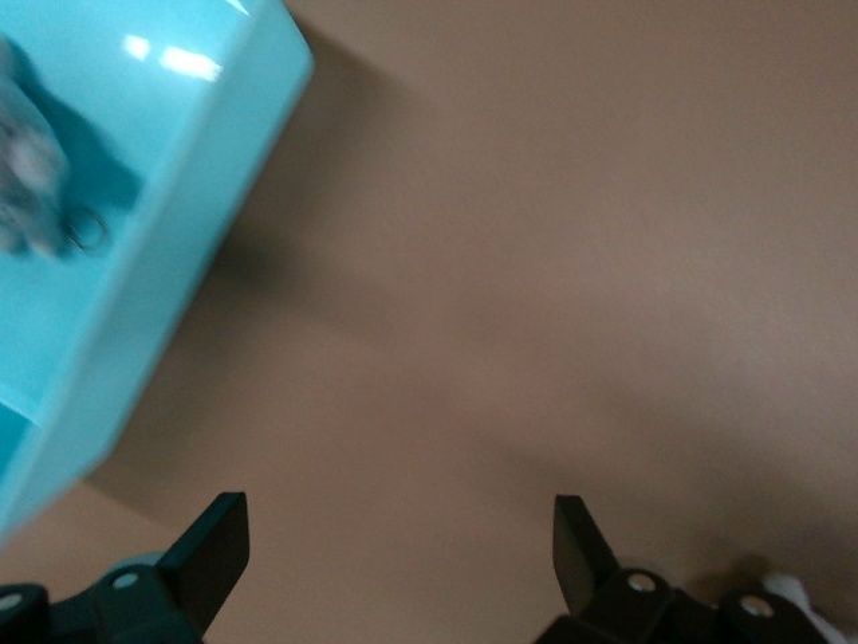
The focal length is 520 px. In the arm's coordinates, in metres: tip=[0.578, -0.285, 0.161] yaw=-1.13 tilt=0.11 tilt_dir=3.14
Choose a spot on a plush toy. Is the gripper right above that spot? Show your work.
Plush toy: at (34, 167)
Spot straight below the gripper: (429, 378)
Gap right in the picture ~ -0.200 m
Gap up in the picture ~ 0.129 m
Picture right, in the arm's axes = (cos(yaw), sin(yaw)) = (cos(-1.13), sin(-1.13)) = (0.427, -0.904)
Picture up, in the arm's axes = (-sin(yaw), cos(yaw)) = (0.904, 0.427)
Move = gap right * picture right + gap up * picture up = -0.200 * (0.427, -0.904) + 0.129 * (0.904, 0.427) = (0.031, 0.236) m
New position = tip + move = (0.578, -0.285) + (0.031, 0.236) = (0.609, -0.049) m
Distance to move = sqrt(0.031**2 + 0.236**2) = 0.238 m
Lined up (within 0.02 m)? 0.238 >= 0.02, so no
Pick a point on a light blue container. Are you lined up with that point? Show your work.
Light blue container: at (168, 97)
Spot straight below the gripper: (429, 378)
Gap right in the picture ~ -0.146 m
Gap up in the picture ~ 0.169 m
Picture right, in the arm's axes = (cos(yaw), sin(yaw)) = (cos(-1.13), sin(-1.13)) = (0.427, -0.904)
Picture up, in the arm's axes = (-sin(yaw), cos(yaw)) = (0.904, 0.427)
Move = gap right * picture right + gap up * picture up = -0.146 * (0.427, -0.904) + 0.169 * (0.904, 0.427) = (0.090, 0.204) m
New position = tip + move = (0.578, -0.285) + (0.090, 0.204) = (0.668, -0.081) m
Distance to move = sqrt(0.090**2 + 0.204**2) = 0.223 m
Lined up (within 0.02 m)? 0.223 >= 0.02, so no
